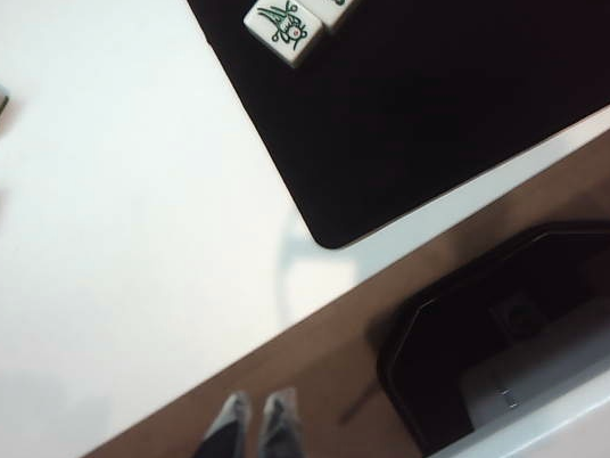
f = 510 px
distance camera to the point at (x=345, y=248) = 36.0 cm
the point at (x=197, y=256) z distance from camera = 37.3 cm
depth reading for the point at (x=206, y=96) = 37.0 cm
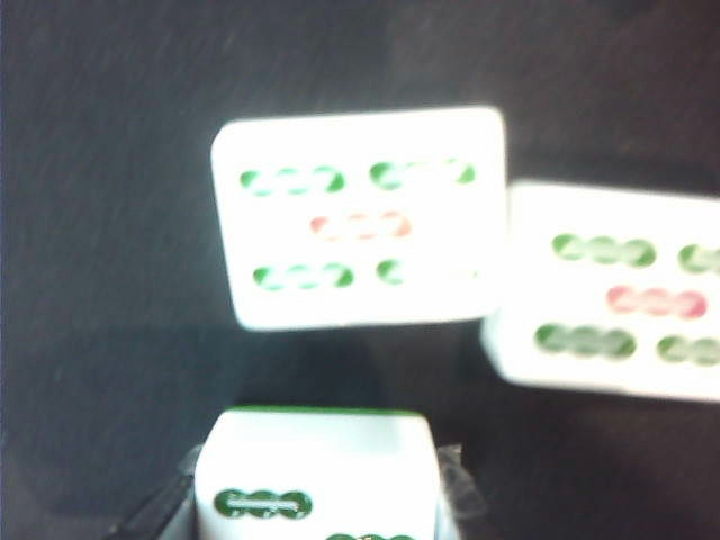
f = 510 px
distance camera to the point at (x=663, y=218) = 8.4 cm
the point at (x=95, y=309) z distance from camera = 11.0 cm
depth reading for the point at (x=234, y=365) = 11.3 cm
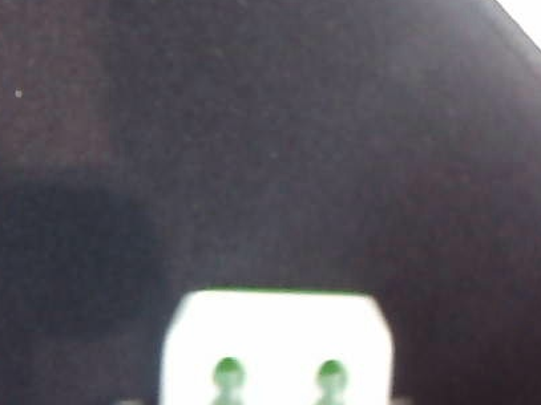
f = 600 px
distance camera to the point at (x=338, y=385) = 9.5 cm
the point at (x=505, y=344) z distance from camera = 11.6 cm
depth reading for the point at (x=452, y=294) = 11.4 cm
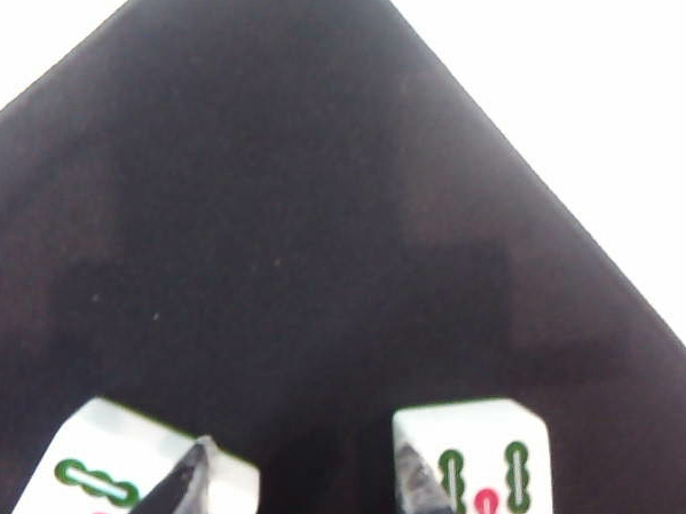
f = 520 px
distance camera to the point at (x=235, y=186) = 13.1 cm
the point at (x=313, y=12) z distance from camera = 13.3 cm
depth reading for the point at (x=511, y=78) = 14.2 cm
